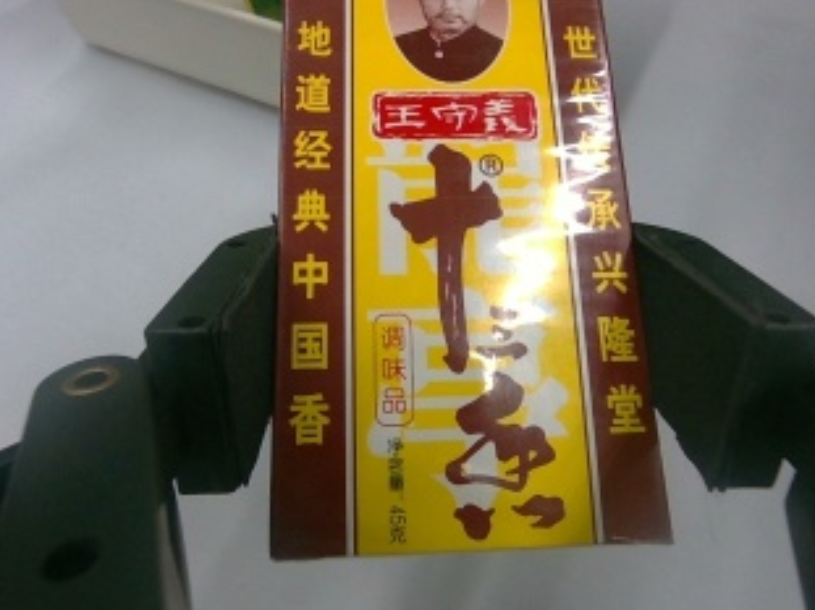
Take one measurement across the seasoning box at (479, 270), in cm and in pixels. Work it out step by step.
Real size ≈ 5.2 cm
Opposite edges: (281, 270), (635, 270)
Size in the image = 635 − 281 = 354 px
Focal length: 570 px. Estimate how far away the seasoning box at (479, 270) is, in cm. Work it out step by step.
Depth = focal length × real size / size in the image = 570 × 5.2 / 354 = 8.4 cm
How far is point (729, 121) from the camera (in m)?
0.256
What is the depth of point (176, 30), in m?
0.234
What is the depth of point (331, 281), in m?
0.082
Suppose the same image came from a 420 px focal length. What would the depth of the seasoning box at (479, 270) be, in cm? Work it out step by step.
Depth = focal length × real size / size in the image = 420 × 5.2 / 354 = 6.2 cm
